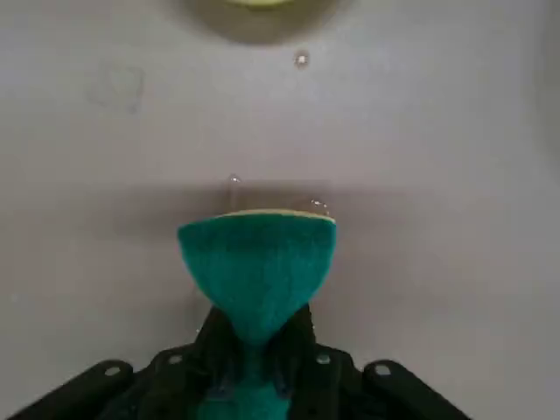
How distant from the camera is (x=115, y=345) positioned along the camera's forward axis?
8.36 inches

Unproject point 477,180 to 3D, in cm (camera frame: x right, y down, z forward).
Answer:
(10.8, -1.8, 18.7)

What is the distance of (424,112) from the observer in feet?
0.591

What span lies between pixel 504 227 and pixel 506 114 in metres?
0.063

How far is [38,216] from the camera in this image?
0.642ft

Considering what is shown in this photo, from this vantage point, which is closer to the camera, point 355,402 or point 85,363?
point 355,402

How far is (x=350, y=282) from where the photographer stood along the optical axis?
201 mm

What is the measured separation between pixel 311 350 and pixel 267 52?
14.6 cm

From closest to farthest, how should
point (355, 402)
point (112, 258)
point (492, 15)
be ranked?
point (355, 402)
point (492, 15)
point (112, 258)

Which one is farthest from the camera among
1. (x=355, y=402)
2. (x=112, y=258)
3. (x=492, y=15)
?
(x=112, y=258)

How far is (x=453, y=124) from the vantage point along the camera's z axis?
181 mm

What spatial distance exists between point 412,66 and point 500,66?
4.6 centimetres

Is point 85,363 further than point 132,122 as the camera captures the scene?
Yes

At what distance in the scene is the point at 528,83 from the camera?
176 millimetres

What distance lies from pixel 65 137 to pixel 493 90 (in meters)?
0.234

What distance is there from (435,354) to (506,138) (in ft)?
0.441

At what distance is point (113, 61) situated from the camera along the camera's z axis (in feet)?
0.582

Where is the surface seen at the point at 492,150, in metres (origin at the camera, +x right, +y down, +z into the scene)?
(0.114, -0.035, 0.183)

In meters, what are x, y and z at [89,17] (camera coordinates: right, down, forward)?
(-0.100, -0.101, 0.173)

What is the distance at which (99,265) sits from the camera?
0.201 m

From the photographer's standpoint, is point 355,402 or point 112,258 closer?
point 355,402

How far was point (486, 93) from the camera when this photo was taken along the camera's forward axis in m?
0.178
